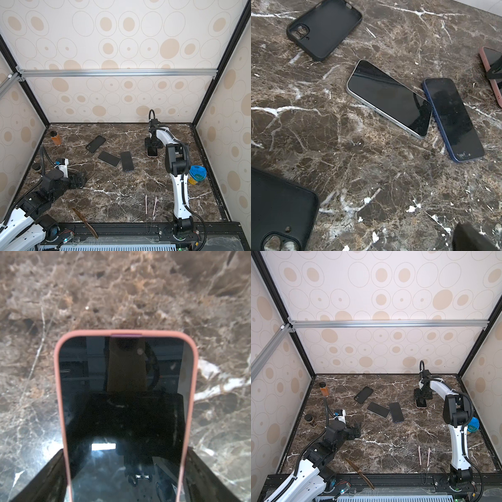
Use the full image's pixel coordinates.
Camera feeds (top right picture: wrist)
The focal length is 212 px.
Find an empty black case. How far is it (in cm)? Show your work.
Position in the image: (324, 25)
Edge pixels: (309, 10), (341, 41)
Size in the image = sqrt((341 - 309)^2 + (41 - 10)^2) = 45 px
Physical size ≈ 7.7 cm
Distance from the camera = focal length * physical size / size in the image = 212 * 7.7 / 45 = 36.3 cm
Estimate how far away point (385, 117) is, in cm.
32.7
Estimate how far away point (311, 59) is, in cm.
32.8
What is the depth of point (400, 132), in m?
0.324
